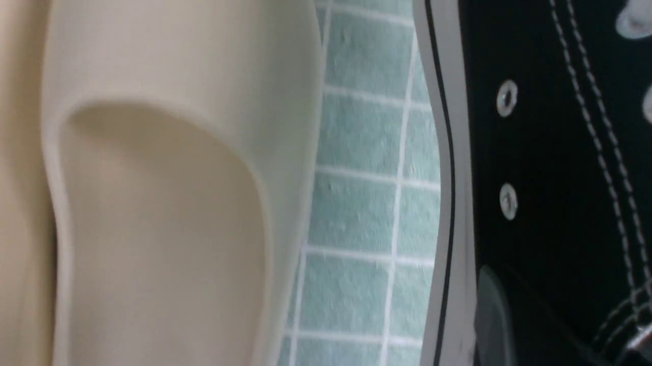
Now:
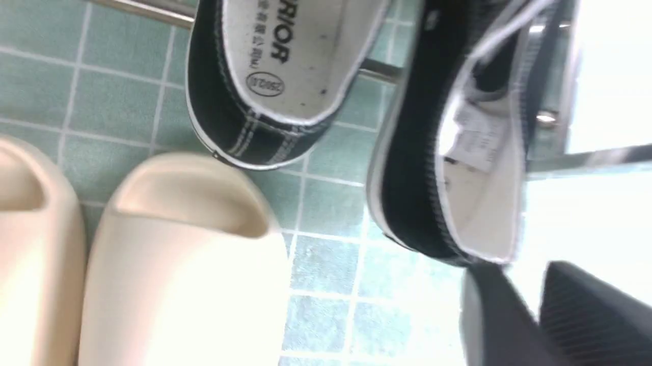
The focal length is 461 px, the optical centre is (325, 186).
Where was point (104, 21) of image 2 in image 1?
out of view
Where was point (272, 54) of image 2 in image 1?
out of view
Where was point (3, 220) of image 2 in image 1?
out of view
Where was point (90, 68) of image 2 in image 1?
out of view
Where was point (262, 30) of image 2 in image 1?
out of view
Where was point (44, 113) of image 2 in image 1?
out of view
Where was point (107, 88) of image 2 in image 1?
out of view
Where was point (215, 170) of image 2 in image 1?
out of view
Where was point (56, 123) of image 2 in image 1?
out of view
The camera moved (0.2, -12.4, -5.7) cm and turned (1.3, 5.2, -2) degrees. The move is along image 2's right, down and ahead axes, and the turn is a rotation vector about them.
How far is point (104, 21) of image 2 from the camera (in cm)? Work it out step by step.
Match in image 1: out of view, so can't triangulate
Estimated depth ≈ 27.8 cm
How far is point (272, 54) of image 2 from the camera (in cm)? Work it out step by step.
Match in image 1: out of view, so can't triangulate
Estimated depth ≈ 21.1 cm
